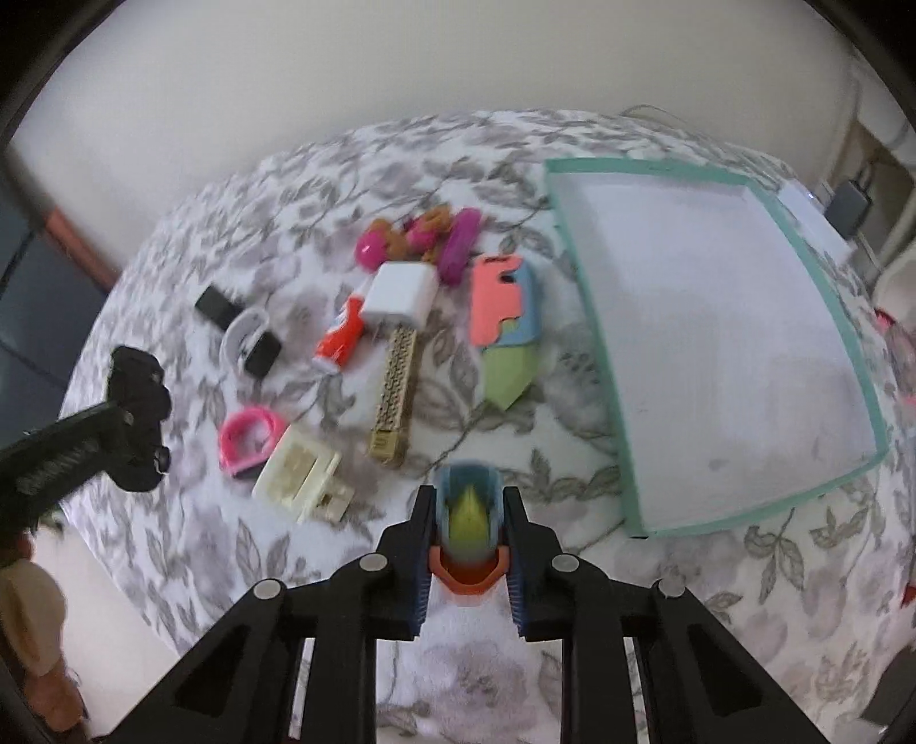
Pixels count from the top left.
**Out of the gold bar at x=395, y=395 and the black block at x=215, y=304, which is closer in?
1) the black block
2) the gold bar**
2)

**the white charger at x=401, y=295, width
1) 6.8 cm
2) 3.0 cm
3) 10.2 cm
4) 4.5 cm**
4)

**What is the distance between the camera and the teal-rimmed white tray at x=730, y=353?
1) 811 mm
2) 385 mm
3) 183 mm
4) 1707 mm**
3)

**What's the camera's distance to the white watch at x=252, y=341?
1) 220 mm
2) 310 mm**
1)

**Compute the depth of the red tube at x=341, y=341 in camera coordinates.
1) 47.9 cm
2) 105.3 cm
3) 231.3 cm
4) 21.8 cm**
4)

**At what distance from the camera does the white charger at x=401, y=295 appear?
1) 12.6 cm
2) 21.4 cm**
2)

